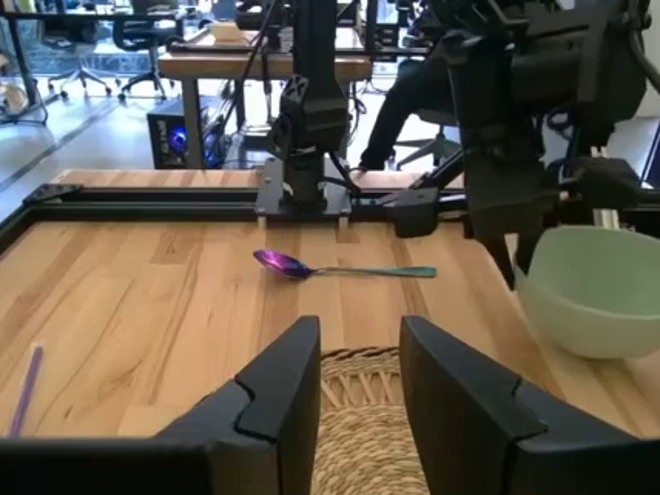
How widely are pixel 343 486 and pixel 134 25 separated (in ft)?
15.526

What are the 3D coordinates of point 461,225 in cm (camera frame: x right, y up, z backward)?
(18.0, 2.9, -68.7)

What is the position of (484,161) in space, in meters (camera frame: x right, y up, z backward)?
(0.118, 0.066, -0.384)

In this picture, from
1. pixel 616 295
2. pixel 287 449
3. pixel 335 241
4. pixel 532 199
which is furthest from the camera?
pixel 335 241

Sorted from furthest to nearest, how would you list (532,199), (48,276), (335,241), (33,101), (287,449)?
1. (33,101)
2. (335,241)
3. (48,276)
4. (532,199)
5. (287,449)

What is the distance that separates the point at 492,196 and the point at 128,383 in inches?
13.02

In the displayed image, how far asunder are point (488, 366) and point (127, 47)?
4.896m

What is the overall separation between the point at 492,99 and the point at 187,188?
19.52 inches

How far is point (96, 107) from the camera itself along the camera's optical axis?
4.638m

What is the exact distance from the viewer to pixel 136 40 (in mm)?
4301

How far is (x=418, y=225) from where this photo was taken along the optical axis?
0.462 metres

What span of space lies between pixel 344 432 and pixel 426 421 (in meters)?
0.306

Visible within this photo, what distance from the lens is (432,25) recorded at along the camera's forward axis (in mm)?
384

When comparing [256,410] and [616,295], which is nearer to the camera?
[256,410]

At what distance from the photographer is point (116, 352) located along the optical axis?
1.479ft

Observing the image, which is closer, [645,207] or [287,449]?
[287,449]

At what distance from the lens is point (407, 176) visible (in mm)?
808

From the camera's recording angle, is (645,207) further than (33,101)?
No

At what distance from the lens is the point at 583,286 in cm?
50.8

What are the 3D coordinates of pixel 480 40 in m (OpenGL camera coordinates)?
(0.107, 0.147, -0.358)

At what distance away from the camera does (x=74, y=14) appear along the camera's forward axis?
4.067 metres

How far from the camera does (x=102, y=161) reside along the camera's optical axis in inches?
135.46

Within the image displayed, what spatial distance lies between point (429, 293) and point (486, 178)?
196 mm
